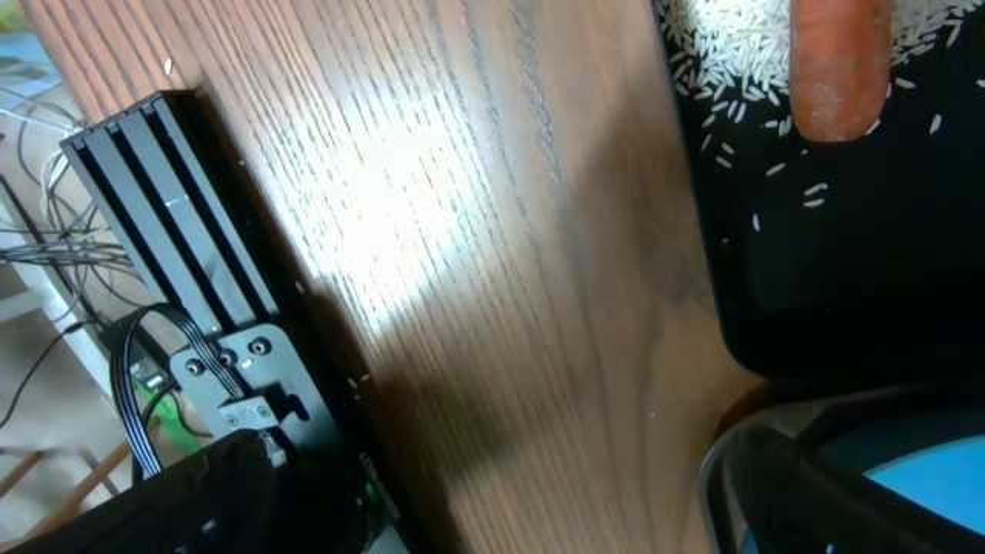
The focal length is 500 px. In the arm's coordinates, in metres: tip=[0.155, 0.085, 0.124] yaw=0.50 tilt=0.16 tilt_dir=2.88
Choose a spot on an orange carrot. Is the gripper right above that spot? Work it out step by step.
Orange carrot: at (839, 28)
Going straight down, the gripper lands at: (529, 249)
Offset right in the image ≈ 0.096 m
Offset up in the image ≈ 0.086 m
Image right, in the arm's axes = (cos(yaw), sin(yaw)) = (cos(0.50), sin(0.50)) = (0.878, 0.479)
Image up, in the arm's axes = (-sin(yaw), cos(yaw)) = (-0.479, 0.878)
Move = offset right * image right + offset up * image up = 0.096 * (0.878, 0.479) + 0.086 * (-0.479, 0.878) = (0.043, 0.121) m
Target = tip + move = (0.155, 0.085) + (0.043, 0.121) = (0.198, 0.206) m
Distance to move = sqrt(0.043^2 + 0.121^2) = 0.128 m
Lined up (within 0.02 m)? 0.128 >= 0.02, so no
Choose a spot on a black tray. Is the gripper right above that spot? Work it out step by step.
Black tray: at (850, 287)
Going straight down, the gripper lands at: (529, 249)
Offset right in the image ≈ 0.134 m
Offset up in the image ≈ -0.008 m
Image right, in the arm's axes = (cos(yaw), sin(yaw)) = (cos(0.50), sin(0.50)) = (0.878, 0.479)
Image up, in the arm's axes = (-sin(yaw), cos(yaw)) = (-0.479, 0.878)
Move = offset right * image right + offset up * image up = 0.134 * (0.878, 0.479) + (-0.008) * (-0.479, 0.878) = (0.121, 0.057) m
Target = tip + move = (0.155, 0.085) + (0.121, 0.057) = (0.276, 0.142) m
Distance to move = sqrt(0.121^2 + 0.057^2) = 0.134 m
Lined up (within 0.02 m)? 0.134 >= 0.02, so no
